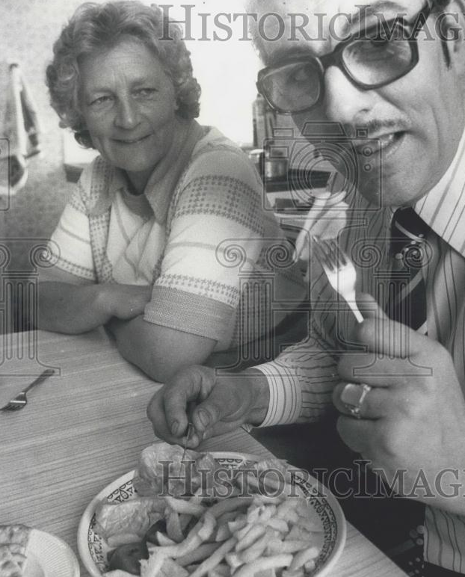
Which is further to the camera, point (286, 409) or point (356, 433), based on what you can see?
point (286, 409)

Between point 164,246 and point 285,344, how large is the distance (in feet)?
0.83

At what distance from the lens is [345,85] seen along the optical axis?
617mm

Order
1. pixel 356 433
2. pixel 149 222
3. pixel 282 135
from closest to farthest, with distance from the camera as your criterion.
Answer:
1. pixel 356 433
2. pixel 282 135
3. pixel 149 222

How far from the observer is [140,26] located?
702 millimetres

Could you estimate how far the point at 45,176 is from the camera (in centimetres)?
80

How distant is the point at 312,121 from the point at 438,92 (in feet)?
0.50

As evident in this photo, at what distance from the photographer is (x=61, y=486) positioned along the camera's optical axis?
70 cm

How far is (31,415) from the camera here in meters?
0.86

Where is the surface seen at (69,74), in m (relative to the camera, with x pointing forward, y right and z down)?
(0.73, -0.22, -0.29)

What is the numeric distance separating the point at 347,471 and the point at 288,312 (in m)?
0.25

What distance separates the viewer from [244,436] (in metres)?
0.77

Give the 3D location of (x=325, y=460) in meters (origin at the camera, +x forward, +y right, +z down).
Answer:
(0.78, 0.13, 0.24)

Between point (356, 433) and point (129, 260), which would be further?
point (129, 260)

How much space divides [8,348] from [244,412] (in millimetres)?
503

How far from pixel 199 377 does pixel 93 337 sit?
317mm

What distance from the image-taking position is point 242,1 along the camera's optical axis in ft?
2.17

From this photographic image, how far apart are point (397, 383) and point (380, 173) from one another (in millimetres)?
278

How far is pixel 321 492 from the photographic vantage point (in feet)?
2.00

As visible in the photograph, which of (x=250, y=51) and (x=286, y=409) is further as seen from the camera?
(x=286, y=409)

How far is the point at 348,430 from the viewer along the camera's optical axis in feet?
1.93

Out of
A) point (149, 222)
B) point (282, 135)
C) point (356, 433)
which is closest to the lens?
point (356, 433)

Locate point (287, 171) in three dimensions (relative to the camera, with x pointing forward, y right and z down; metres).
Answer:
(0.76, 0.08, -0.16)
